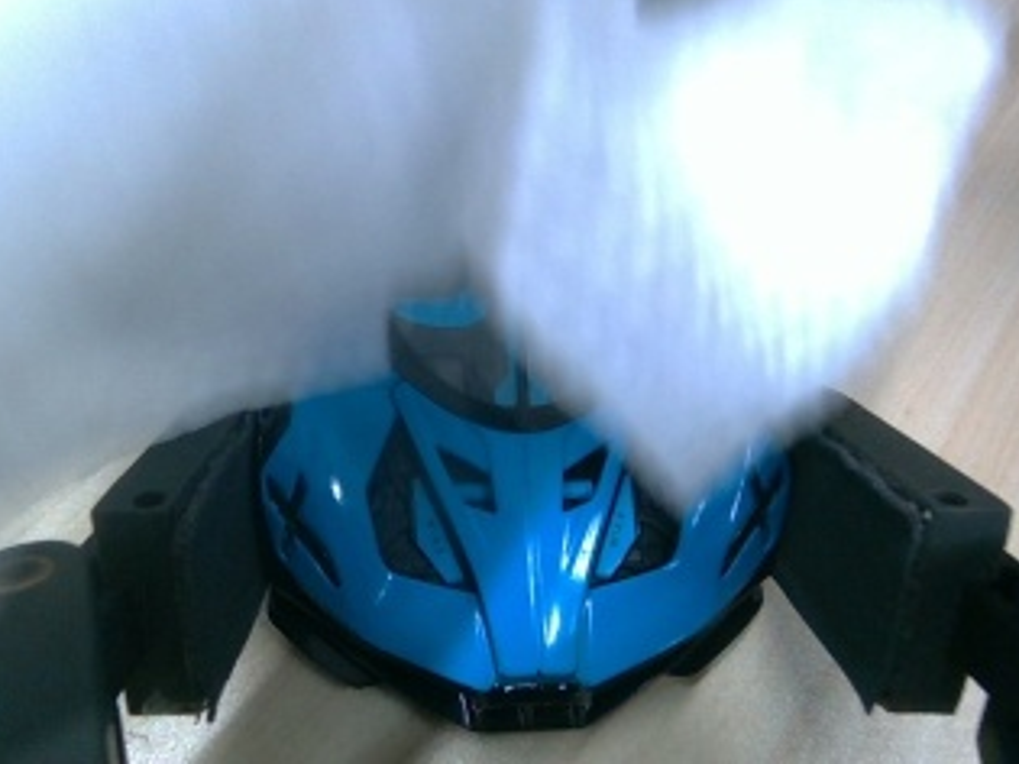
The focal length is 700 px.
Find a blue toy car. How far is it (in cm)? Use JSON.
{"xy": [490, 577], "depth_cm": 8.2}
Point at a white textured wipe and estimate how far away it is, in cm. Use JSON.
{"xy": [14, 186], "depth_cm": 8.9}
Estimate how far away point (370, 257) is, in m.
0.087
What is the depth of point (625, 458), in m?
0.080
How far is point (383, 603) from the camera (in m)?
0.081
